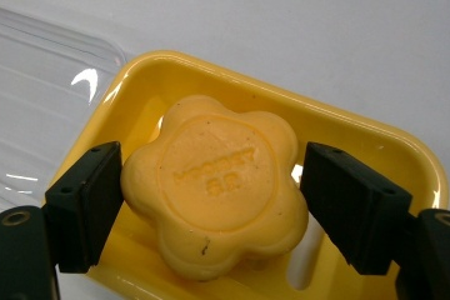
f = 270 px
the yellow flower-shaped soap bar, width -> roughly 1.9 in
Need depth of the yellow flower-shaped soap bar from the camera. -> roughly 2.9 in
